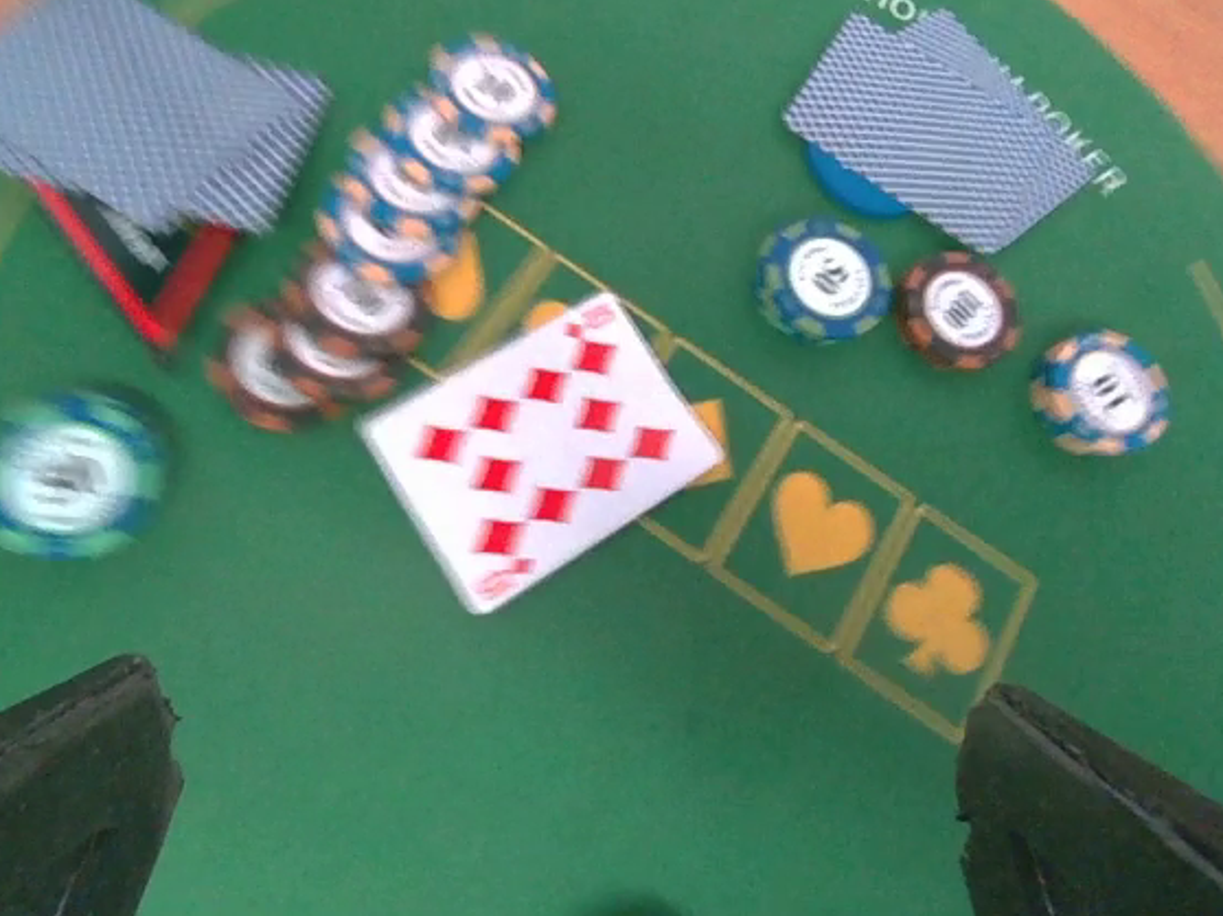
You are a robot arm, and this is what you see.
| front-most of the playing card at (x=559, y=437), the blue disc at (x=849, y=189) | playing card |
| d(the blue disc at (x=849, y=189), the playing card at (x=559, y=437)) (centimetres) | 13.5 |
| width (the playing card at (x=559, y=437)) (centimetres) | 8.5 |
